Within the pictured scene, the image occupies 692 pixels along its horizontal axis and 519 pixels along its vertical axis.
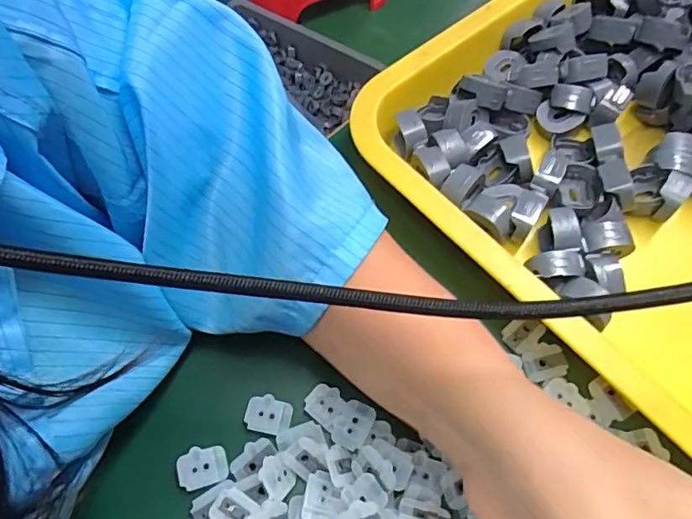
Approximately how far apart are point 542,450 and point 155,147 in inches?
6.88

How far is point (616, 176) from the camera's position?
27.7 cm

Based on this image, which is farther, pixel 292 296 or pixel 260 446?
pixel 260 446

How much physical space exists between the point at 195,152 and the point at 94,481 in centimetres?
15.3

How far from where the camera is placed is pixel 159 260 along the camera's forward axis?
8.79 inches

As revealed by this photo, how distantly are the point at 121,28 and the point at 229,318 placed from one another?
0.418ft

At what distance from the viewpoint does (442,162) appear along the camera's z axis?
0.947 ft

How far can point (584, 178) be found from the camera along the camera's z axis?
11.49 inches

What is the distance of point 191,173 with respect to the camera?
0.724ft

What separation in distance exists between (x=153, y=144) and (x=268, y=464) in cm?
14.2

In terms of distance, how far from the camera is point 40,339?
0.19 m

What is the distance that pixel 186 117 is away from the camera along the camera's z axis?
8.39 inches

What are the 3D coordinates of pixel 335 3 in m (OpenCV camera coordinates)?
(-0.031, -0.746, 1.508)

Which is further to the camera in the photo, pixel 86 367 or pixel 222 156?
pixel 222 156

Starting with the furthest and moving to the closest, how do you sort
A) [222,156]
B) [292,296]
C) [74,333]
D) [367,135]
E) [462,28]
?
[462,28]
[367,135]
[222,156]
[74,333]
[292,296]

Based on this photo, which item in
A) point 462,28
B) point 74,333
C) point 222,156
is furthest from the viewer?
point 462,28

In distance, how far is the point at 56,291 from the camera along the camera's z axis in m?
0.20

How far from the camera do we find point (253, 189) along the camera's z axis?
22.5cm

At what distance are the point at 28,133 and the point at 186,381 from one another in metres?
0.14

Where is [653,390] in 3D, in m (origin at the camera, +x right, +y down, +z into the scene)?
(0.133, 0.056, 0.223)

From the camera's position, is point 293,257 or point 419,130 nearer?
point 293,257

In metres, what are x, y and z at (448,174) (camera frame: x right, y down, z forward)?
(0.056, -0.047, 0.286)

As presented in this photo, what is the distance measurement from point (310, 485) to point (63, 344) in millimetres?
119
